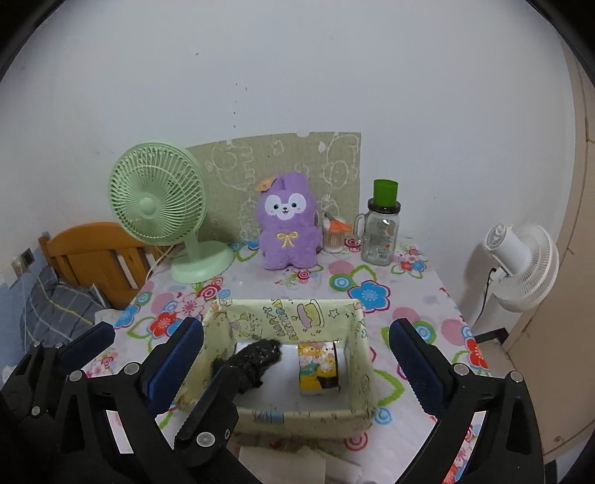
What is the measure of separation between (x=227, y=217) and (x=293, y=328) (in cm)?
41.1

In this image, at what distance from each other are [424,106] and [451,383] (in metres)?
0.61

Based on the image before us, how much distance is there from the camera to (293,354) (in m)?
0.31

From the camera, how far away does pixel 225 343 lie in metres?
0.29

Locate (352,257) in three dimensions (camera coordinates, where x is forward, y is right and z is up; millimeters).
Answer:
(535, 135, -5)

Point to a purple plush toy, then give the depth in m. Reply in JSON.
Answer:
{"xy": [286, 226], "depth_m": 0.483}

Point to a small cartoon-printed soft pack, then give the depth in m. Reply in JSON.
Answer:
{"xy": [318, 369], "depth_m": 0.265}

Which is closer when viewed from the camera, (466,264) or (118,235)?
(118,235)

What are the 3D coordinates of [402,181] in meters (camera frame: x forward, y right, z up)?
(0.534, 0.281, 0.193)

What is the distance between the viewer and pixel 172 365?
0.07 m

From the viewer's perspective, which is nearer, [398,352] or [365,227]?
[398,352]

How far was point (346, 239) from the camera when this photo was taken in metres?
0.61

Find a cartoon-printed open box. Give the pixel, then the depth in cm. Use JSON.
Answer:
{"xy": [290, 317], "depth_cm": 29.4}

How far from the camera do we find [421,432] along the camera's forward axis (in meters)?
0.19

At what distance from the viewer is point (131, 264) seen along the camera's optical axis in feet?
2.19

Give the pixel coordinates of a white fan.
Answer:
(521,264)

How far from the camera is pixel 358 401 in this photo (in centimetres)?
19.8

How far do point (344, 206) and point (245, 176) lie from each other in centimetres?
26.7

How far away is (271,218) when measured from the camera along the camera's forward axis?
1.614 ft

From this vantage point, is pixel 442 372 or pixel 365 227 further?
pixel 365 227

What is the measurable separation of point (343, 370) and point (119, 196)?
1.596 ft
